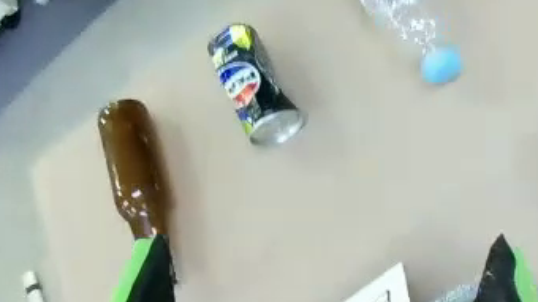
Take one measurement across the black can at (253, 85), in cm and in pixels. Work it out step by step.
True span ≈ 10.3 cm
Edge pixels: (222, 30), (285, 142)
Span in pixels = √((285 − 222)² + (142 − 30)²) = 129 px
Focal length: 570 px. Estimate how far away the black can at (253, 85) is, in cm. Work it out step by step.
Distance = focal length × true span ÷ span in pixels = 570 × 10.3 ÷ 129 = 45.5 cm
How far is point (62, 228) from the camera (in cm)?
49.9
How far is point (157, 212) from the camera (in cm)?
45.2
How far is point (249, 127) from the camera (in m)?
0.448
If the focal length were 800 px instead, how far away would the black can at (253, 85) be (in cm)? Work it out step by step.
Distance = focal length × true span ÷ span in pixels = 800 × 10.3 ÷ 129 = 63.9 cm
